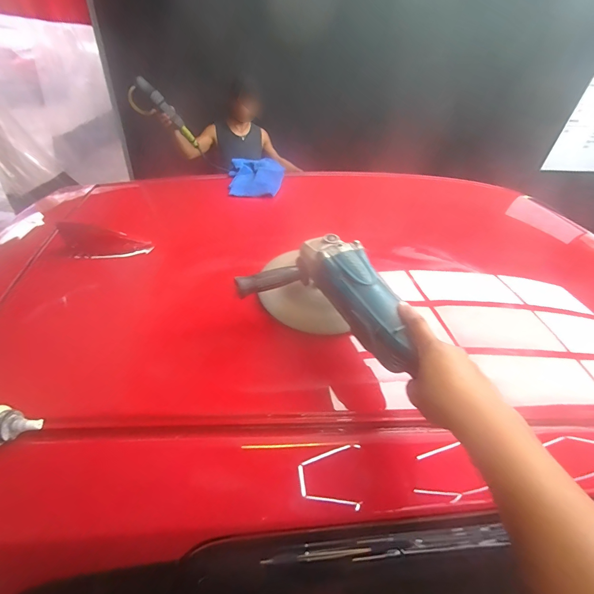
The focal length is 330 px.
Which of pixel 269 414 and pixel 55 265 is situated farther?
pixel 55 265

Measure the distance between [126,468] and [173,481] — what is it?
0.232 feet

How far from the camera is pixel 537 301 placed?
2247 mm

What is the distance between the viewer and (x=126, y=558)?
1.368 ft

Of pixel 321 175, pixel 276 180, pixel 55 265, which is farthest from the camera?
pixel 321 175

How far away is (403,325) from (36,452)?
0.532 metres

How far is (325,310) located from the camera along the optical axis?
1.992ft

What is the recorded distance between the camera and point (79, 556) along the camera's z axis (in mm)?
429

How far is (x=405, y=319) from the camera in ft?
1.379

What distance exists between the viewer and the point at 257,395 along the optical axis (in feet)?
1.694

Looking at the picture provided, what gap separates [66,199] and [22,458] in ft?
2.916

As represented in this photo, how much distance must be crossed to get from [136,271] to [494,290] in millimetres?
2373

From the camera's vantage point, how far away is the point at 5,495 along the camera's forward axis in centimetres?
43.5

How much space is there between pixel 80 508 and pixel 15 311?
37.8cm

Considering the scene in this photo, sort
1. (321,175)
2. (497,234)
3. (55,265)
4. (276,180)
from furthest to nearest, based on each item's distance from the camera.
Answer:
(497,234) → (321,175) → (276,180) → (55,265)

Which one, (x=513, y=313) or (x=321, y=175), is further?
(x=513, y=313)

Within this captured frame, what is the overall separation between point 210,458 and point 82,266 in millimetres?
500

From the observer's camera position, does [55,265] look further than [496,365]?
No

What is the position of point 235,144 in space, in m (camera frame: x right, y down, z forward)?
(-0.408, -1.016, 2.169)

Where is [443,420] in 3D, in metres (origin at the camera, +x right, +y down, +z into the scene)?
(0.156, 0.131, 0.346)

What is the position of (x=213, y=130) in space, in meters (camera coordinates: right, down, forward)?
(-0.527, -1.049, 2.045)

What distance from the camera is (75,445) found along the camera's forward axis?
45.8 centimetres

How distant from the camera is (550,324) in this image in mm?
2038
